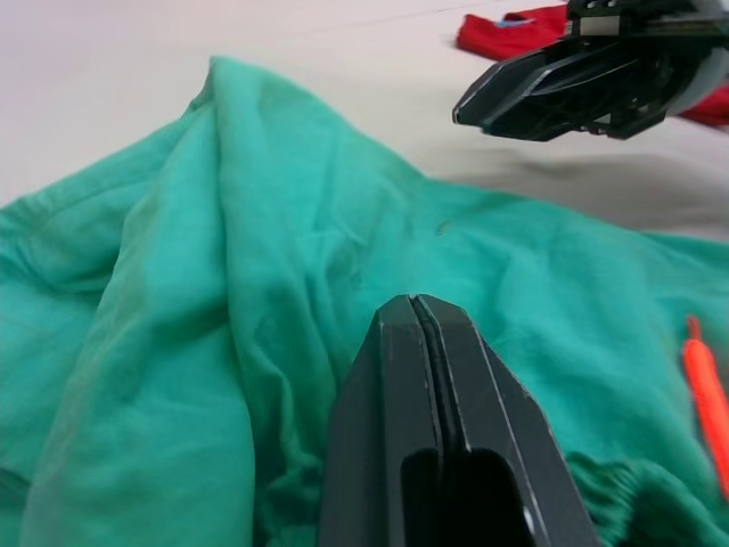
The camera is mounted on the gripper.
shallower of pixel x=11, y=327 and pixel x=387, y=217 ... pixel x=11, y=327
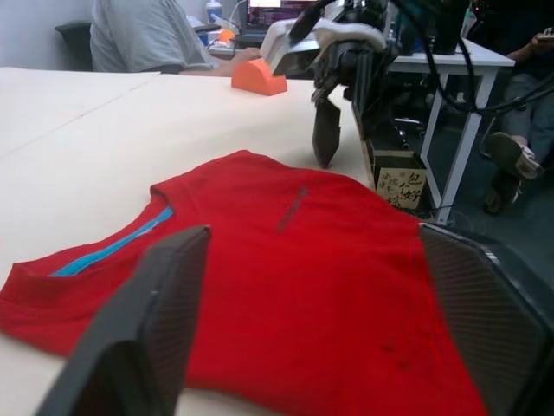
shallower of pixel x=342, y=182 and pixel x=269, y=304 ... pixel x=269, y=304
